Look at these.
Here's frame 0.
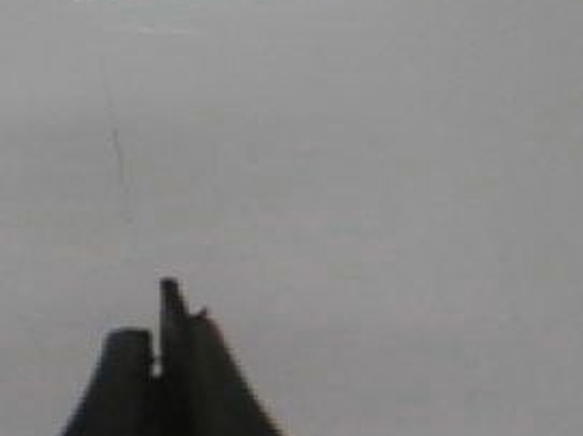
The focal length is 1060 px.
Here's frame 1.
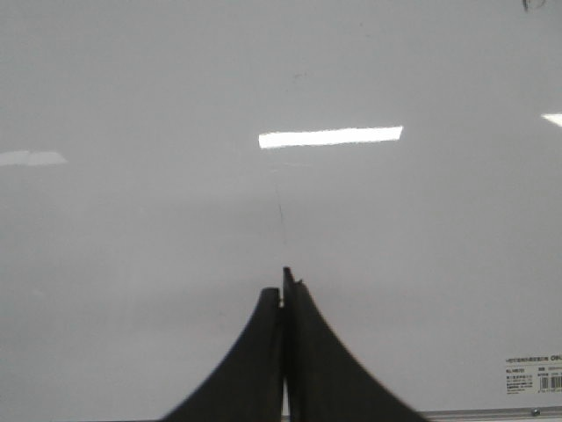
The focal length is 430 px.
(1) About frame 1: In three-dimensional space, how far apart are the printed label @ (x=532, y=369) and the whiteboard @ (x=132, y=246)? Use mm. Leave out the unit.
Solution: 310
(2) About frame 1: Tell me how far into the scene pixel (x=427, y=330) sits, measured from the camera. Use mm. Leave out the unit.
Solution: 324
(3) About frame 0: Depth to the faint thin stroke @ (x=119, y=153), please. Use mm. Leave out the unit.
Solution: 311
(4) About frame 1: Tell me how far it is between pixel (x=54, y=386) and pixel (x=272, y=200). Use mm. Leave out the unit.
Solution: 224
